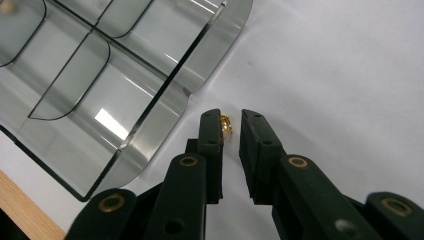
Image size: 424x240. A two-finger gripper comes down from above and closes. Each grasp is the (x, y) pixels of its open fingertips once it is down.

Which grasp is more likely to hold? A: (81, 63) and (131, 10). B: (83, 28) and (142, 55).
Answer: A

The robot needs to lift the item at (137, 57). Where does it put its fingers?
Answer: [[109, 65], [134, 31]]

